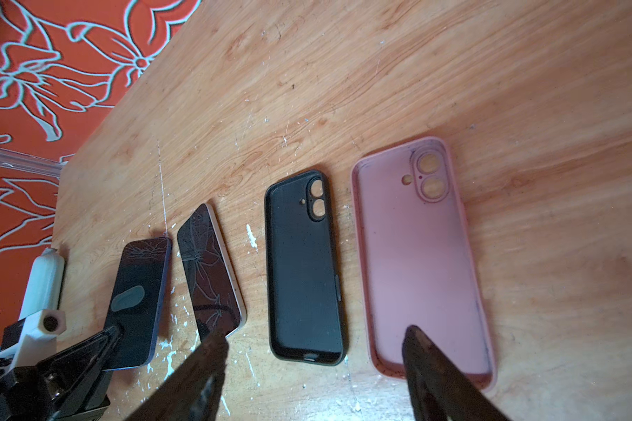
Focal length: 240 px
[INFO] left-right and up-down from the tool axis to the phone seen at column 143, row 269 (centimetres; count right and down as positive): -24.6, 13.6
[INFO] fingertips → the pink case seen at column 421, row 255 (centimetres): 10.3
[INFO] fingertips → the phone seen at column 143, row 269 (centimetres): 34.3
